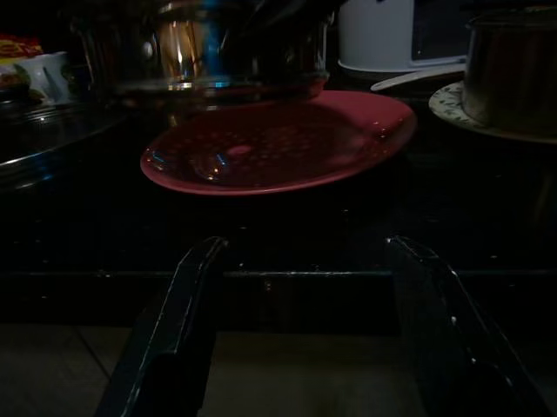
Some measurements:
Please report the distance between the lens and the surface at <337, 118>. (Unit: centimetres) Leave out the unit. 31.5
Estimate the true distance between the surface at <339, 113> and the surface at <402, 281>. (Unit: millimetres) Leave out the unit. 249
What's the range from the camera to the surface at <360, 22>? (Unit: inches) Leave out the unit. 17.9
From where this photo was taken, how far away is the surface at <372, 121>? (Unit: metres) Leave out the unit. 0.292
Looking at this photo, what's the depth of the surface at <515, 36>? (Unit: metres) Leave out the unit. 0.239
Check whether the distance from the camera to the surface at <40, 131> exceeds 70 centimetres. Nope
